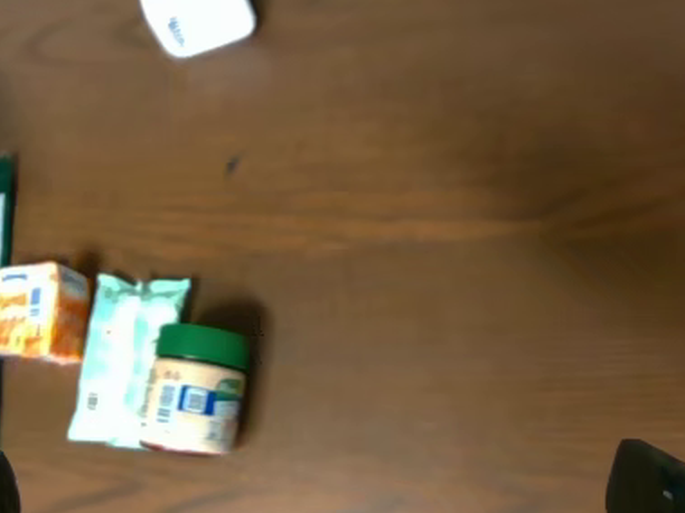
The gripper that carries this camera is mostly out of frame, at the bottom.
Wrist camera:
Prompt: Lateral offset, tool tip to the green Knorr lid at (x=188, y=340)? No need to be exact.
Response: 0.08 meters left.

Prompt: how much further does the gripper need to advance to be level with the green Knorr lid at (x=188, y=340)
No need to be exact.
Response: 0.27 meters.

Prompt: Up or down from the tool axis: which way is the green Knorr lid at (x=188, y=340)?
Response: Down.

